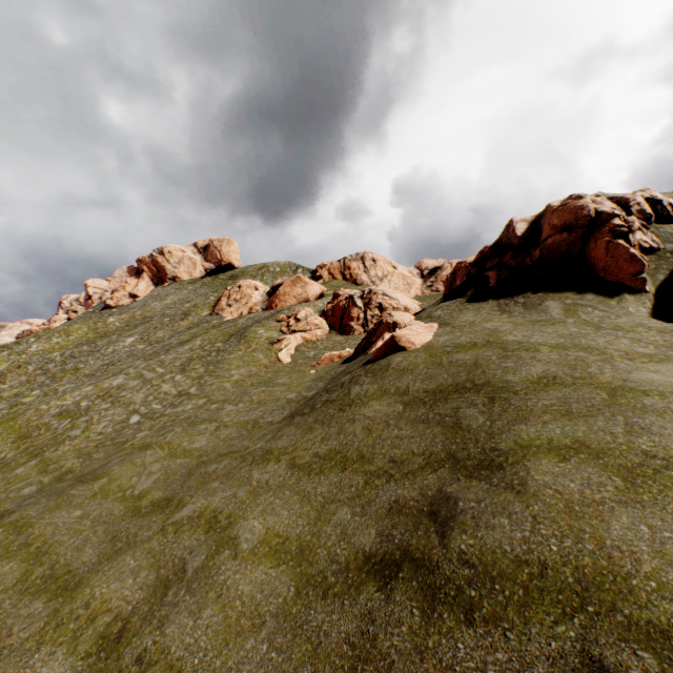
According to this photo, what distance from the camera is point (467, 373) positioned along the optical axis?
1267cm

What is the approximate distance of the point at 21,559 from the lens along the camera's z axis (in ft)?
37.0

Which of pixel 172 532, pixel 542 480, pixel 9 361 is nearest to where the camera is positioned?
pixel 542 480

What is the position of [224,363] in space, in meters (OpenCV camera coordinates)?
(-10.98, 2.63, 33.00)

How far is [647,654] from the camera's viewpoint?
13.4ft

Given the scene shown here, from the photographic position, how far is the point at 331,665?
18.7 ft

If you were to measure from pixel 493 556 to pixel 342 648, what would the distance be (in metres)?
3.10

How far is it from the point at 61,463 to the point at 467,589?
2444 cm

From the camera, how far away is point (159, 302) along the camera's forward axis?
7300cm

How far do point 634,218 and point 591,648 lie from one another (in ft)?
70.3

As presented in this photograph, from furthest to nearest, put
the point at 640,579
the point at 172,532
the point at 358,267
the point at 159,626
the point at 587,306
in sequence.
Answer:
the point at 358,267, the point at 587,306, the point at 172,532, the point at 159,626, the point at 640,579

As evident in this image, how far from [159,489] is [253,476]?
480cm

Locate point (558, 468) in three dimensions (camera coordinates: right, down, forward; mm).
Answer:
(4738, 2811, 7168)

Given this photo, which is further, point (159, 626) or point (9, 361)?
point (9, 361)

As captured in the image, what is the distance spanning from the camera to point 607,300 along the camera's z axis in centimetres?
1611

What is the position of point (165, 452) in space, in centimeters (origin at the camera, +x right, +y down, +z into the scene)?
(-887, 603, 1747)

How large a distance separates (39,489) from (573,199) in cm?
3259

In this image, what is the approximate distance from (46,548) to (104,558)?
3.08 metres

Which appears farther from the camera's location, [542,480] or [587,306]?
[587,306]

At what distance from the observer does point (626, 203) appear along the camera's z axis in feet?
62.3

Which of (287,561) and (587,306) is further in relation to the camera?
(587,306)

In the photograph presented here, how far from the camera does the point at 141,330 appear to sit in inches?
2219

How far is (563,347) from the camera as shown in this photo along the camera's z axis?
12.6m
